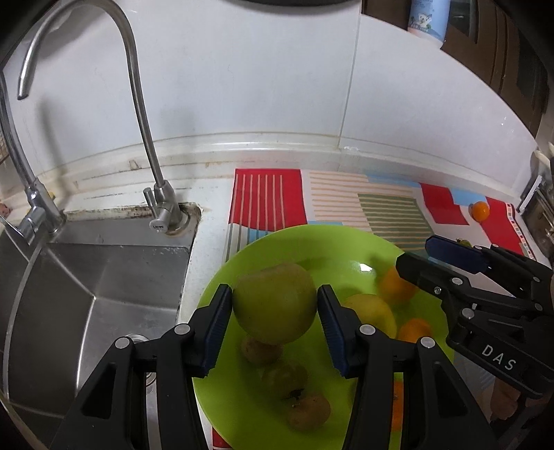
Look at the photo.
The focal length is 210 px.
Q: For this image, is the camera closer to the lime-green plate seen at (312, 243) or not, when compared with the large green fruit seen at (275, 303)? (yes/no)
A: no
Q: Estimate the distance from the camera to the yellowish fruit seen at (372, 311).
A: approximately 11.9 cm
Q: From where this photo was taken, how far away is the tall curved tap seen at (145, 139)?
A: approximately 16.0 cm
